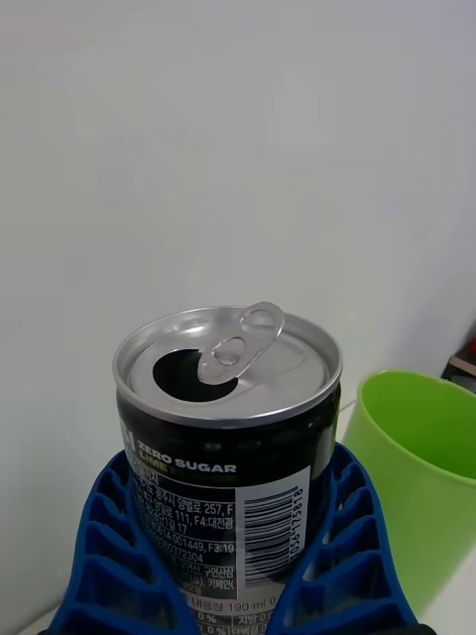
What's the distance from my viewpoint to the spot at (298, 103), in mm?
329 millimetres.
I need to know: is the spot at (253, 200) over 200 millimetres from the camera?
Yes.
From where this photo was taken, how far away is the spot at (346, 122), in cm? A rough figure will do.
38 centimetres.
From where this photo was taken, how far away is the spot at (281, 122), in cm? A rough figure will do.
32 centimetres.
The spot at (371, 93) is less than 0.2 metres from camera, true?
No.
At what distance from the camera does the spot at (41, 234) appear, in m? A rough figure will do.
0.23 metres.
